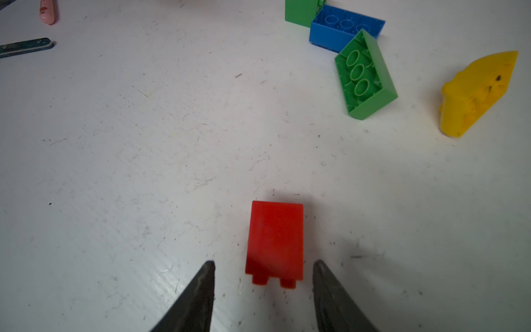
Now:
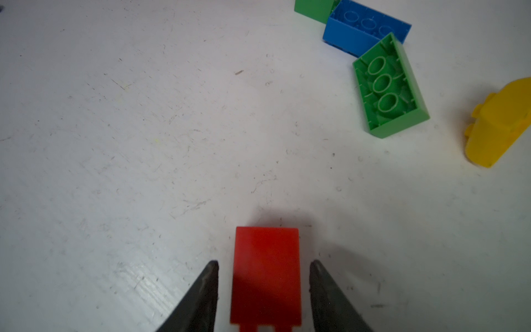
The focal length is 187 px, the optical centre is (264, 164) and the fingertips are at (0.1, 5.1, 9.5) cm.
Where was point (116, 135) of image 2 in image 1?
[142, 132]
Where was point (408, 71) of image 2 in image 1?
[377, 59]
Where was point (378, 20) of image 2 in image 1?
[356, 20]
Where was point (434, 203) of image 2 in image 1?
[410, 171]
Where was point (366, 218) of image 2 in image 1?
[347, 186]
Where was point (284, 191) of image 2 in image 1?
[276, 167]
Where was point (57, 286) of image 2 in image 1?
[101, 245]
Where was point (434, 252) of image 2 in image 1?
[409, 212]
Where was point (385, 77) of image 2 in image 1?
[360, 67]
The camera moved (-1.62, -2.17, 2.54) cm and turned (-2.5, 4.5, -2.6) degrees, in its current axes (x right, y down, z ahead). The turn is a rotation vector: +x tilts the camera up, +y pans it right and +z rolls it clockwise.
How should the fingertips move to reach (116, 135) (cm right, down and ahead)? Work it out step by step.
Match in image 1: (142, 132)
Lens distortion: small
Corrected for the turn = (142, 132) rotated by (2.5, -4.5, 2.6) degrees = (120, 115)
Parallax in y = 115 − 135 = -20 px
Pixels from centre = 115 − 164 = -49 px
Depth = (focal length × move down − pixels from centre × move ahead) ÷ parallax = (187 × (-2.17) − (-49) × 2.54) ÷ (-20) = (-405.79 − (-124.46)) ÷ (-20) = -281.33 ÷ (-20) = 14.1 cm
Right of the camera ≈ -11.2 cm
Down from the camera ≈ -2.0 cm
From the fingertips = (right, down, depth) − fingertips = (-11.2, -2.0, 14.1) − (0.1, 5.1, 9.5) = (-11.3, -7.1, 4.6) cm
Between the fingers? no
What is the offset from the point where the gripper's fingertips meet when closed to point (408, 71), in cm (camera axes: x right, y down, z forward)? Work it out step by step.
Match in image 1: (377, 59)
Lens distortion: small
Corrected for the turn = (377, 59) rotated by (2.5, -4.5, 2.6) degrees = (365, 58)
Parallax in x = 365 − 408 = -43 px
Pixels from centre = 365 − 264 = 101 px
Depth = (focal length × move right − pixels from centre × move ahead) ÷ parallax = (187 × (-1.62) − 101 × 2.54) ÷ (-43) = (-302.94 − 256.54) ÷ (-43) = -559.48 ÷ (-43) = 13.0 cm
Right of the camera ≈ 10.1 cm
Down from the camera ≈ -6.0 cm
From the fingertips = (right, down, depth) − fingertips = (10.1, -6.0, 13.0) − (0.1, 5.1, 9.5) = (10.0, -11.1, 3.5) cm
Between the fingers? no
